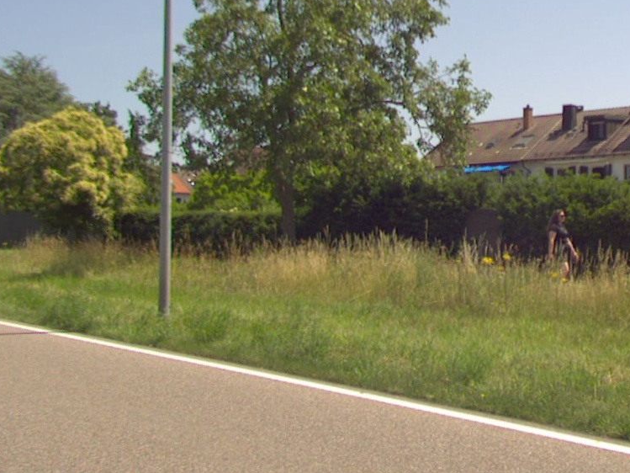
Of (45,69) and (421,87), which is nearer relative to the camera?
(421,87)

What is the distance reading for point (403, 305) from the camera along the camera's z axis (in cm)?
1275

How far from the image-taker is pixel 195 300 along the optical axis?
15.1 metres

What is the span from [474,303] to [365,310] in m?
1.58

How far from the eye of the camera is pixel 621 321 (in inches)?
389

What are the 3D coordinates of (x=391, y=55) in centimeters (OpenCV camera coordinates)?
(211, -480, 2273)

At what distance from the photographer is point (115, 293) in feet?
56.1

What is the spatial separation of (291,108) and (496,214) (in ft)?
19.1

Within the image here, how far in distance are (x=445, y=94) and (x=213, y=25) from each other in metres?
7.02

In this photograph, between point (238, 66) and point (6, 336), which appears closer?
point (6, 336)

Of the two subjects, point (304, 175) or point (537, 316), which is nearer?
point (537, 316)

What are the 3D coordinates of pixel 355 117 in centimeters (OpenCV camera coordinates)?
(118, -328, 2392)

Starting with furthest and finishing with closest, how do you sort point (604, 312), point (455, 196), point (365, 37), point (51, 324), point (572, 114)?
point (572, 114)
point (365, 37)
point (455, 196)
point (51, 324)
point (604, 312)

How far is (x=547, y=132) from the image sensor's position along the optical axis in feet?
194

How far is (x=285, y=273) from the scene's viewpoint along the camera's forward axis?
15.3m

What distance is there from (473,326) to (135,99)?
15.4m

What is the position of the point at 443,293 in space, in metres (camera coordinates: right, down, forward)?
(1.84, 0.79, 11.86)

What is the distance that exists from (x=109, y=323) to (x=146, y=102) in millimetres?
12626

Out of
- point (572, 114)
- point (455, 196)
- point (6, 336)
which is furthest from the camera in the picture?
point (572, 114)

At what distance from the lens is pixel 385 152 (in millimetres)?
26607

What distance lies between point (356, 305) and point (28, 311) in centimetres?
508

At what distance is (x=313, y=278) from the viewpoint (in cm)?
1488

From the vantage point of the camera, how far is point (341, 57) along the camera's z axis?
24.7 m
